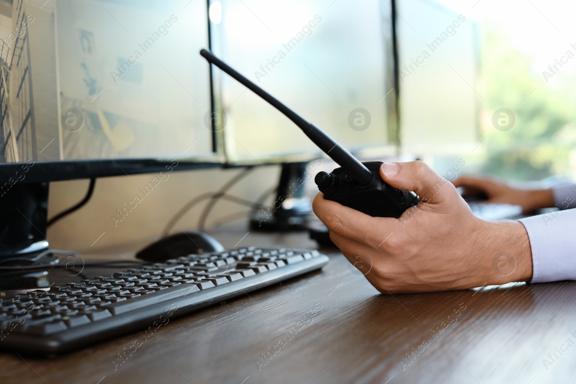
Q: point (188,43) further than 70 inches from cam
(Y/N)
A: N
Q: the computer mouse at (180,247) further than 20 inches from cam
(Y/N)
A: Y
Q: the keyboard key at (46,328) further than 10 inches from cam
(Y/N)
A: Y
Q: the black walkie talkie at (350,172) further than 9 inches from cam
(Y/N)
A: Y
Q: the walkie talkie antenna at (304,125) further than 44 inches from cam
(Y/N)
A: N
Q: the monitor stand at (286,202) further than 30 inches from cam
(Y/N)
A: Y
